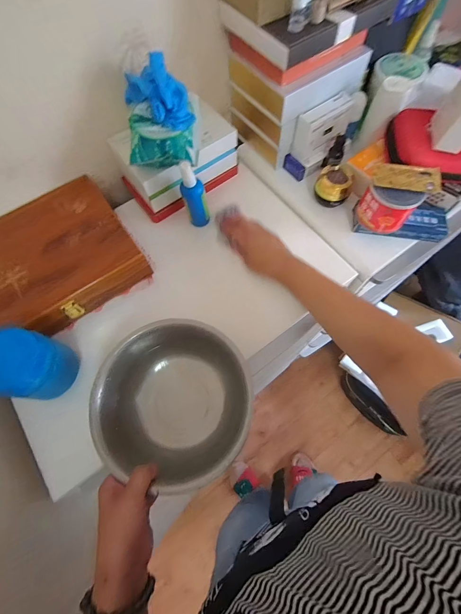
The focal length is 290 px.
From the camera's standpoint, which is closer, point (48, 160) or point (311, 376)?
point (48, 160)

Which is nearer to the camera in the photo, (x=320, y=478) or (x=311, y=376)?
(x=320, y=478)

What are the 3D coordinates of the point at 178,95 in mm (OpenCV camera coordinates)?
(-76, -310, 418)

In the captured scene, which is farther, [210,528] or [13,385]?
[210,528]

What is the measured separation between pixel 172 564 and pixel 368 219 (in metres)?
1.277

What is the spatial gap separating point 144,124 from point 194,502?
123.8 centimetres

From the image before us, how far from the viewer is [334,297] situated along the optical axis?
0.414 meters

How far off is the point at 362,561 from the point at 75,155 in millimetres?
643

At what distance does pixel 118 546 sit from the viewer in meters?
0.285

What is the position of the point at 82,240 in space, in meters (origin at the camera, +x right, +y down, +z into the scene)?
(-0.238, -0.107, 0.460)

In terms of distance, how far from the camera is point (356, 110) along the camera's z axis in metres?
0.556

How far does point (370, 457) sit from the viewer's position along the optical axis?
123.7cm

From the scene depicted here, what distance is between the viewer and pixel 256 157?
611 millimetres

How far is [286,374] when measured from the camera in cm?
136.3

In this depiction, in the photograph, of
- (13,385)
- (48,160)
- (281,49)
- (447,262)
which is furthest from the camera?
(447,262)

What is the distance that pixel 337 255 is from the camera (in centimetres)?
53.3

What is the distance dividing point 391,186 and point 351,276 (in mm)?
155

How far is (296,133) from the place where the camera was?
1.742 feet

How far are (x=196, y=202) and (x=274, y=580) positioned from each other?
1.605ft

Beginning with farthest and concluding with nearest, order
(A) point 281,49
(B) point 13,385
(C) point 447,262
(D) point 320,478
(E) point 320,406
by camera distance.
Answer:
(E) point 320,406, (C) point 447,262, (D) point 320,478, (A) point 281,49, (B) point 13,385

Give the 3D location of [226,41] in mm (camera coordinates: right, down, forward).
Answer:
(-8, -462, 498)

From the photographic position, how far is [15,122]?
16.64 inches

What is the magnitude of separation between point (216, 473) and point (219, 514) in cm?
103.2
